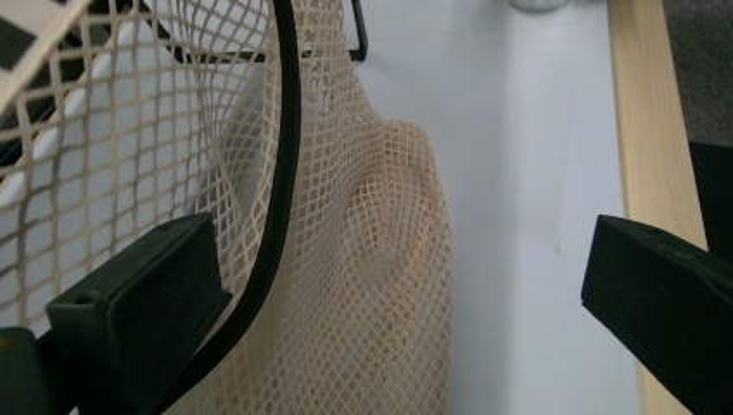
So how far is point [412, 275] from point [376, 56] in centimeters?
~20.6cm.
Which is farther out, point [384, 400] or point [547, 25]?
Point [547, 25].
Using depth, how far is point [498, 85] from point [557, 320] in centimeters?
~18.0cm.
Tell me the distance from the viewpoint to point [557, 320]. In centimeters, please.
~20.8cm.
